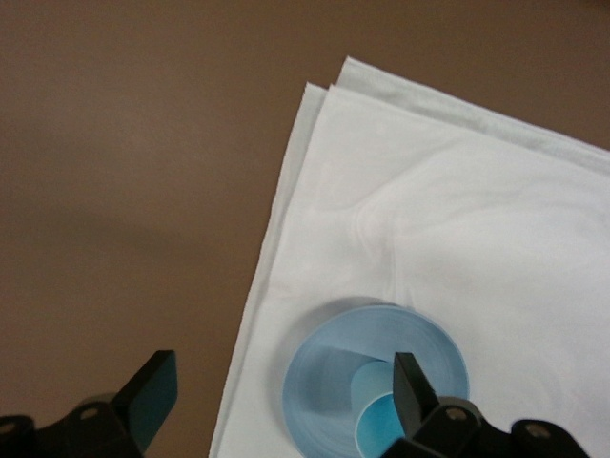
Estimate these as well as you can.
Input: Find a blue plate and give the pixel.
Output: column 320, row 378
